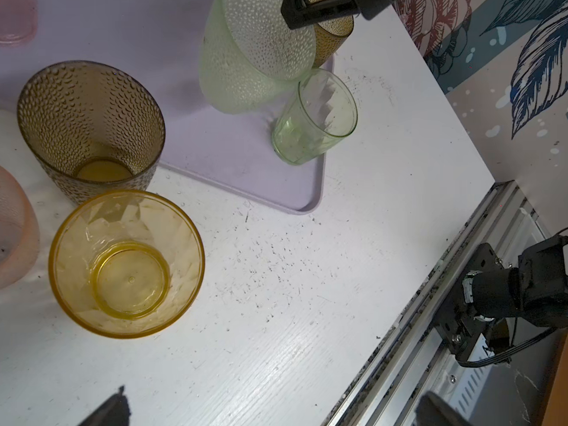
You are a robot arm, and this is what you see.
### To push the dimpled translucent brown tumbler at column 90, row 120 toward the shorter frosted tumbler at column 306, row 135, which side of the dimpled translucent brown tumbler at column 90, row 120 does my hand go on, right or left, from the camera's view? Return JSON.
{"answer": "left"}

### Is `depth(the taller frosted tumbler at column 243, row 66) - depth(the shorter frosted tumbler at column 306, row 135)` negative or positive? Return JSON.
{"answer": "negative"}

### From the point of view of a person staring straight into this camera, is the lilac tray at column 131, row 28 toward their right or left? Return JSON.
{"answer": "right"}

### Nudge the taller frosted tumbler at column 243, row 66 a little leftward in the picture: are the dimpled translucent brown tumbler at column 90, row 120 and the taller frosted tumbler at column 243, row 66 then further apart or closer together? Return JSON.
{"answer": "closer together"}

